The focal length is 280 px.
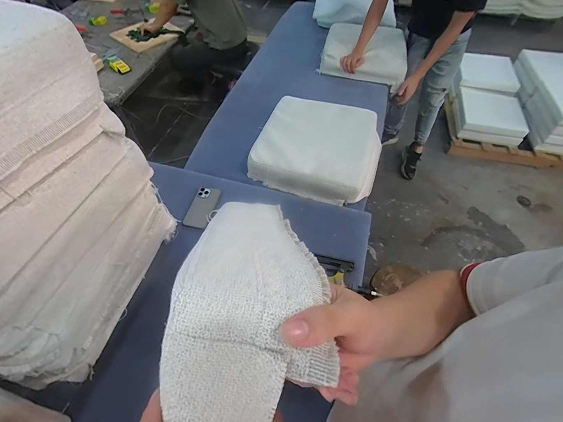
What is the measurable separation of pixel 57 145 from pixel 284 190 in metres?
0.73

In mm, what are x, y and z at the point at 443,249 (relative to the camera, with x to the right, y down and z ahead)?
(1079, 260, 1848)

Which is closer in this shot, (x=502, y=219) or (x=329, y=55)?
(x=329, y=55)

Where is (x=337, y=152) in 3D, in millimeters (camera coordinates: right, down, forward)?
(217, -228, 1075)

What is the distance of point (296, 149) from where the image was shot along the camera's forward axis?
3.443ft

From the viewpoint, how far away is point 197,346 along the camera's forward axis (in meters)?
0.18

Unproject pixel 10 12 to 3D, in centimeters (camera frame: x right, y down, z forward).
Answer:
(-38.3, -27.9, 39.0)

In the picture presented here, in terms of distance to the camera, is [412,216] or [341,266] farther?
[412,216]

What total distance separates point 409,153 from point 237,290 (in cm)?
226.2

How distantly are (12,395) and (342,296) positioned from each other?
84.6 cm

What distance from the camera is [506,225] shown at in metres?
2.00

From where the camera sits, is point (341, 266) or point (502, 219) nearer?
point (341, 266)

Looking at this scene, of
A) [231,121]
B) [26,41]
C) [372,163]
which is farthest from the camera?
[231,121]

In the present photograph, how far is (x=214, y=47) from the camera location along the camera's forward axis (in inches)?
90.68

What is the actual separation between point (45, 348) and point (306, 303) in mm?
563

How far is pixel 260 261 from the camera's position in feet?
0.85

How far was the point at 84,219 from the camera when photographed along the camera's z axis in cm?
50.6

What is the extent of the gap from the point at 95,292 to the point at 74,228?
182 millimetres

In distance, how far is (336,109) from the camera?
1179 millimetres

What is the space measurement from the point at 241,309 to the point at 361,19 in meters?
2.06

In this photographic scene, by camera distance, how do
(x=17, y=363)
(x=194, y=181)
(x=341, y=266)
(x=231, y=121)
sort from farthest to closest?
1. (x=231, y=121)
2. (x=194, y=181)
3. (x=341, y=266)
4. (x=17, y=363)

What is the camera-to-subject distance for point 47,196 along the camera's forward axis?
0.43 meters

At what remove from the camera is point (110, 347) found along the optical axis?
0.71m
